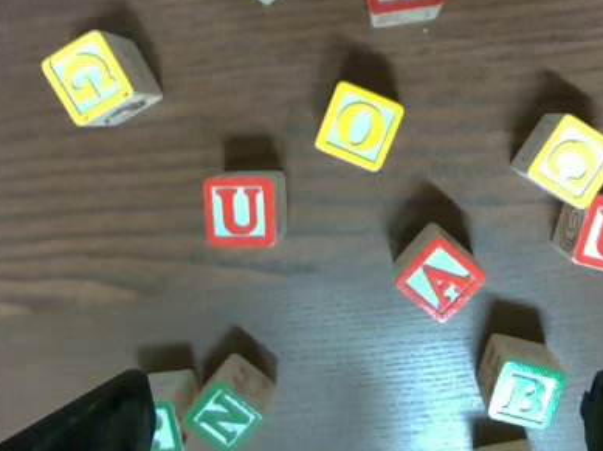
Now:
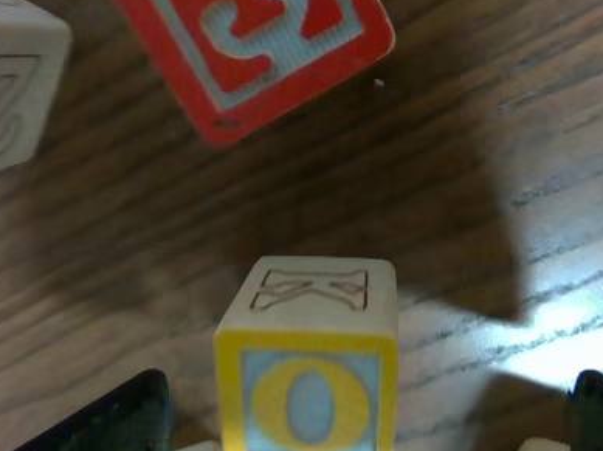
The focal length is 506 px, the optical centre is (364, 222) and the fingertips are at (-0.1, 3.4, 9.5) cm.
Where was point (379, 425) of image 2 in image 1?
[383, 145]
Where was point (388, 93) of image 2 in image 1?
[427, 35]
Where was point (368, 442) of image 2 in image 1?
[375, 152]
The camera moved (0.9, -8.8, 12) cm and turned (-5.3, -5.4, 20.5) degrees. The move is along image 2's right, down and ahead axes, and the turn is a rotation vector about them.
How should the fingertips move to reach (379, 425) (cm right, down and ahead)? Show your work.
Match in image 1: (383, 145)
Lens distortion: small
Corrected for the turn = (383, 145) rotated by (5.3, 5.4, -20.5) degrees = (393, 86)
Disparity in y = 86 - 425 = -339 px
Pixels from centre = 86 - 222 = -136 px
Depth = (focal length * move down - pixels from centre * move ahead) / disparity = (506 * (-8.8) - (-136) * 12) / (-339) = (-4452.8 - (-1632)) / (-339) = -2820.8 / (-339) = 8.3 cm
Right of the camera = (x - centre x) * depth / focal length = (379 - 364) * 8.3 / 506 = 0.2 cm
Down from the camera = (y - centre y) * depth / focal length = (425 - 222) * 8.3 / 506 = 3.3 cm
Offset = (right, down, depth) - fingertips = (0.2, 3.3, 8.3) - (-0.1, 3.4, 9.5) = (0.3, -0.1, -1.2) cm
Between the fingers? yes
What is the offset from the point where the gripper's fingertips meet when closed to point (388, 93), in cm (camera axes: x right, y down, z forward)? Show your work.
Match in image 1: (427, 35)
Lens distortion: small
Corrected for the turn = (427, 35) rotated by (5.3, 5.4, -20.5) degrees = (397, -41)
Disparity in y = -41 - 93 = -134 px
Pixels from centre = -41 - 222 = -263 px
Depth = (focal length * move down - pixels from centre * move ahead) / disparity = (506 * (-8.8) - (-263) * 12) / (-134) = (-4452.8 - (-3156)) / (-134) = -1296.8 / (-134) = 9.7 cm
Right of the camera = (x - centre x) * depth / focal length = (388 - 364) * 9.7 / 506 = 0.5 cm
Down from the camera = (y - centre y) * depth / focal length = (93 - 222) * 9.7 / 506 = -2.5 cm
Offset = (right, down, depth) - fingertips = (0.5, -2.5, 9.7) - (-0.1, 3.4, 9.5) = (0.6, -5.9, 0.2) cm
Between the fingers? no
